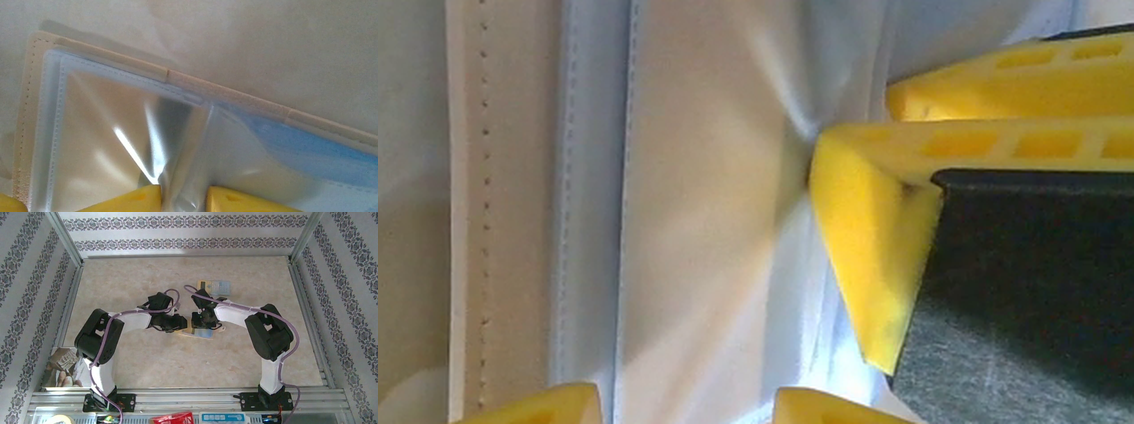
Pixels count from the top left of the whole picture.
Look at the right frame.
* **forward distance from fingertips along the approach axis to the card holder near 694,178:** 27 mm
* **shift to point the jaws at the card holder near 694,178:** Right: 1 mm, up: 22 mm
